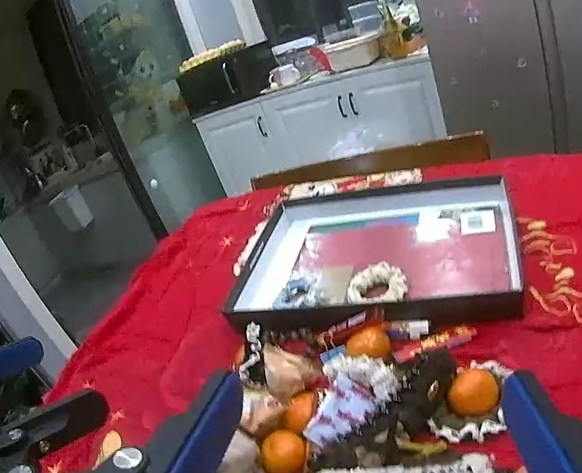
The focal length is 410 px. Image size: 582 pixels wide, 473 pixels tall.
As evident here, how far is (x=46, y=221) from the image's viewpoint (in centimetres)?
313.3

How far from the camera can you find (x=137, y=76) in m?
1.990

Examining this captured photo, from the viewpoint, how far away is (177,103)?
7.337 feet

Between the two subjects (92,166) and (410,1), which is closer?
(410,1)

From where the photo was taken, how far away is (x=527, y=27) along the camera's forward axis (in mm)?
1040

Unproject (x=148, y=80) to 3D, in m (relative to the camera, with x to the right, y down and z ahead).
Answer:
(-0.805, -0.839, 2.053)

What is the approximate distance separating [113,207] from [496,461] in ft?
9.118

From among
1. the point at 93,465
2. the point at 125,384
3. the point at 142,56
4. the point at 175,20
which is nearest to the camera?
the point at 93,465

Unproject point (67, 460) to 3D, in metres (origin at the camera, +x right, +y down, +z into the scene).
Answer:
(-0.278, 0.249, 0.382)

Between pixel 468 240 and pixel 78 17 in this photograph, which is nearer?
pixel 468 240

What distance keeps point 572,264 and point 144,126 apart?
6.924 feet

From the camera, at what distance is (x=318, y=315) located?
15.70 inches

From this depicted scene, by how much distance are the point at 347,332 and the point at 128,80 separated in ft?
6.641

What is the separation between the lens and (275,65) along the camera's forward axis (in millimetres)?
2129

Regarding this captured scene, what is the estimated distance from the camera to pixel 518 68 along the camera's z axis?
1.131 metres

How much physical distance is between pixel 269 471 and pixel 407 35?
182.5 cm

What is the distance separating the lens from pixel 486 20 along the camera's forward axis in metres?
1.091

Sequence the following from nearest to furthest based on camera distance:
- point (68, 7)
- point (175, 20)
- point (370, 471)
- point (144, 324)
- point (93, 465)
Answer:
point (370, 471) → point (93, 465) → point (144, 324) → point (68, 7) → point (175, 20)

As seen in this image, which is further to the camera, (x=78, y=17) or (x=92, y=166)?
(x=92, y=166)

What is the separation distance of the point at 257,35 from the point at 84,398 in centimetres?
239.8

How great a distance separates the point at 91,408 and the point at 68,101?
3.864 meters

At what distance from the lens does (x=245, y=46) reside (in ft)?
6.857

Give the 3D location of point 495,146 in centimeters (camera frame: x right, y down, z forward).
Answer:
(71.1, -33.1, 131.2)
